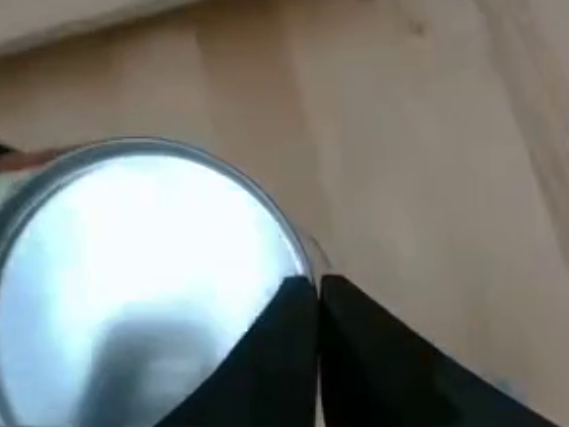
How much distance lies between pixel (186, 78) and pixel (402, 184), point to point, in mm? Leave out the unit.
126
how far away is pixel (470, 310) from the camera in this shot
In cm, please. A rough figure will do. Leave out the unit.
29
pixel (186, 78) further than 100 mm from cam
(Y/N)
Y
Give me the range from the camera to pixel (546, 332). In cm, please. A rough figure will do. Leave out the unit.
28
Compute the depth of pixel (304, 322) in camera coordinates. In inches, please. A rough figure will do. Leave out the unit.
3
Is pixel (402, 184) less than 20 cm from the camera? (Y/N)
N
